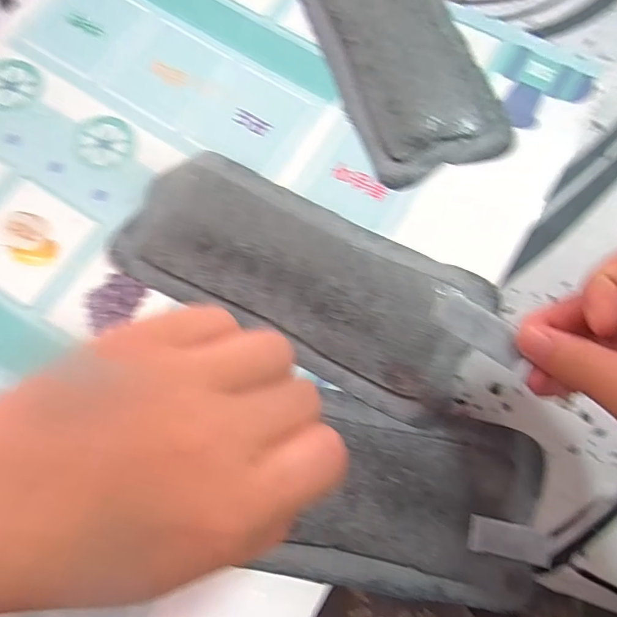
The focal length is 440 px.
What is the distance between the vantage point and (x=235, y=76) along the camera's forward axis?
1.030 ft

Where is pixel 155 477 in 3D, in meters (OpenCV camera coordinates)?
(-0.043, 0.048, 0.125)

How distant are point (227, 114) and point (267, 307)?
0.143 meters

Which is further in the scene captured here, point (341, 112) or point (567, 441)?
point (341, 112)

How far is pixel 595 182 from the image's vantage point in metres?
0.305

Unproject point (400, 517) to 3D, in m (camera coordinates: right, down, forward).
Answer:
(0.049, 0.111, 0.235)

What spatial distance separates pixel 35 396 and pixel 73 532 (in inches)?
1.60

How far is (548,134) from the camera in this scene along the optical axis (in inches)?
11.52

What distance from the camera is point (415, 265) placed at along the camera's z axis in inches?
10.72

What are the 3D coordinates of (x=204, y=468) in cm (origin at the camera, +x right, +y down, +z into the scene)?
(-3.0, 4.6, 12.6)

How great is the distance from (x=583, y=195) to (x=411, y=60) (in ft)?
0.492

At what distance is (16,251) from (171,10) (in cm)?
20.5

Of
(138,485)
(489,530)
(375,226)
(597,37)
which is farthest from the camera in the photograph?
(597,37)

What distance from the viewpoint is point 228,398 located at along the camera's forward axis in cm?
13.8

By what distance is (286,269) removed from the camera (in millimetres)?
272

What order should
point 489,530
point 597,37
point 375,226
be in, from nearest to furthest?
1. point 489,530
2. point 375,226
3. point 597,37

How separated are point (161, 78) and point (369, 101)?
14.7 cm

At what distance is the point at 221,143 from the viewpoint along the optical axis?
30.1 centimetres

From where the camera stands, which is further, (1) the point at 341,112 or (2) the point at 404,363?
(1) the point at 341,112

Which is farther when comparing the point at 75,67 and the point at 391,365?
the point at 75,67

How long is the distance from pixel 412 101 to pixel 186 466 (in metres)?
0.273

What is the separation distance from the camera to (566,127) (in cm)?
29.3

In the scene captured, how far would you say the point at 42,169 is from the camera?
0.291 m
